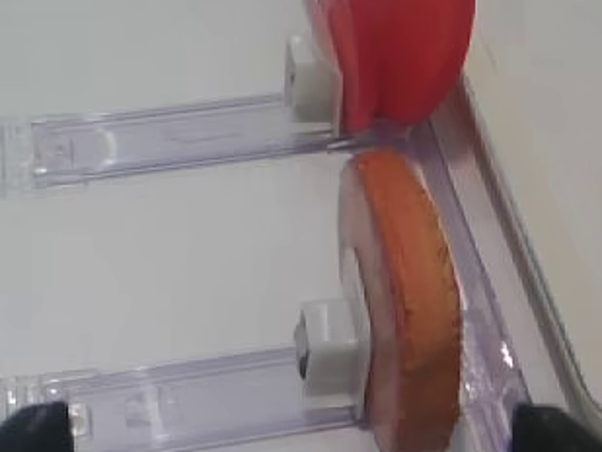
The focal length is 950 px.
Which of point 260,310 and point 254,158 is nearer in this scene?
point 260,310

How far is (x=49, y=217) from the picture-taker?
38.9 centimetres

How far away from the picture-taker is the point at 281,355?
0.355 meters

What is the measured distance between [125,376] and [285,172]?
114mm

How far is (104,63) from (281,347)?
0.171m

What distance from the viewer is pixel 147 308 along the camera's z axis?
366 mm

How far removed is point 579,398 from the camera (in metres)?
0.343

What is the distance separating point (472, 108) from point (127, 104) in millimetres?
152

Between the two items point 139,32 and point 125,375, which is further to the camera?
point 139,32

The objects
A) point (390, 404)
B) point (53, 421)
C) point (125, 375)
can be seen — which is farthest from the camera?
point (125, 375)

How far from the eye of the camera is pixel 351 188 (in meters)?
0.298

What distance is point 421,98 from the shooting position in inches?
14.84

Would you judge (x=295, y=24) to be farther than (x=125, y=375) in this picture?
Yes

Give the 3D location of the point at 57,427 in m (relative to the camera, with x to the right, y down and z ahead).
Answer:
(-0.028, 0.023, 0.109)

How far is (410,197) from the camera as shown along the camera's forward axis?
0.898 feet

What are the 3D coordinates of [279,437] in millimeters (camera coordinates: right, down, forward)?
(-8, 74, 336)

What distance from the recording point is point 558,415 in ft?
0.373

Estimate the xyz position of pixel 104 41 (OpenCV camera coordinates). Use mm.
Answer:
(-93, -87, 451)

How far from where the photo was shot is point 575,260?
384mm

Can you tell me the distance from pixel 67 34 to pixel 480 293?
230 mm

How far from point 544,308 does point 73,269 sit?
18.3 centimetres

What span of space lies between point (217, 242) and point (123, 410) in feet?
0.261

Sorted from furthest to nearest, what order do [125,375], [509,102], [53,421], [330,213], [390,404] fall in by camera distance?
1. [509,102]
2. [330,213]
3. [125,375]
4. [390,404]
5. [53,421]
